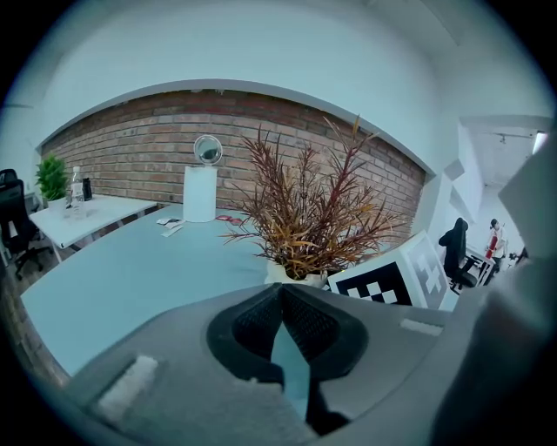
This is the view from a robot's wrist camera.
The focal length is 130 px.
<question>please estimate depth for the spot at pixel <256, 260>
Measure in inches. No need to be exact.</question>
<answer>Around 13 inches.</answer>
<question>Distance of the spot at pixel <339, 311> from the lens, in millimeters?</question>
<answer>About 61 millimeters.</answer>
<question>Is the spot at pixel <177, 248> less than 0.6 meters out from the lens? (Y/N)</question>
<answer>Y</answer>
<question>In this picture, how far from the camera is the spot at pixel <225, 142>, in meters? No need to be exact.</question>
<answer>0.60 meters.</answer>
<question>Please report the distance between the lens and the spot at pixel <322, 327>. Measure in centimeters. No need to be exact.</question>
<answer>That's 6 centimeters.</answer>
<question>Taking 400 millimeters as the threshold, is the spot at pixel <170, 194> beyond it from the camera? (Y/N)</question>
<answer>Y</answer>
